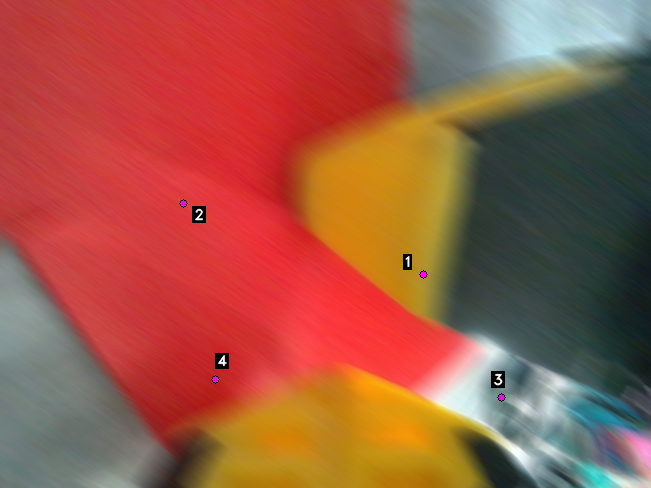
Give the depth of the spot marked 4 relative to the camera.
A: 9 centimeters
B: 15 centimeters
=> A
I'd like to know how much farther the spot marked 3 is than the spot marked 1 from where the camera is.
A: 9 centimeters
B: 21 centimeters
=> B
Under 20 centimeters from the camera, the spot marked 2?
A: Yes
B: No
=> A
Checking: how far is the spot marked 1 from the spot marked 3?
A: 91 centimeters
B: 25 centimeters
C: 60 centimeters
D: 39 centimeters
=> B
